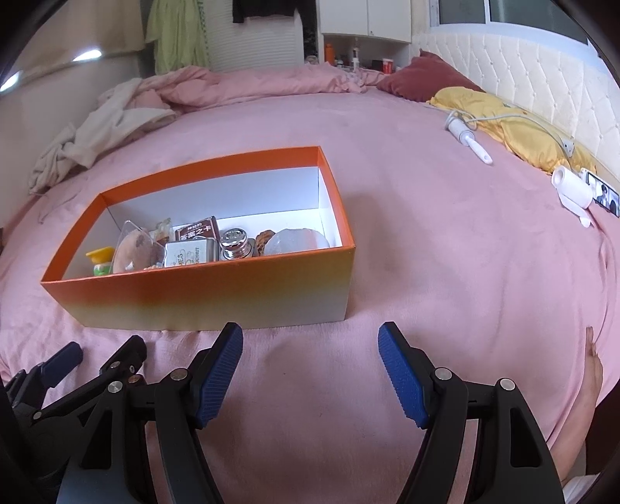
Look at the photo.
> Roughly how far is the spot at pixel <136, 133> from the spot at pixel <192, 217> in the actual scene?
81.1 cm
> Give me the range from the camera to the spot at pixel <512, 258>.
17.1 cm
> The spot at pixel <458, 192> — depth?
24.7 cm
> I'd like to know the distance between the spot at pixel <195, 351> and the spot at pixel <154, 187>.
16.1 cm
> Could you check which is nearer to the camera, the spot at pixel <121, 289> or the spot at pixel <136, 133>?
the spot at pixel <121, 289>
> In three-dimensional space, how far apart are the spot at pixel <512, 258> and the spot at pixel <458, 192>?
11.3 cm
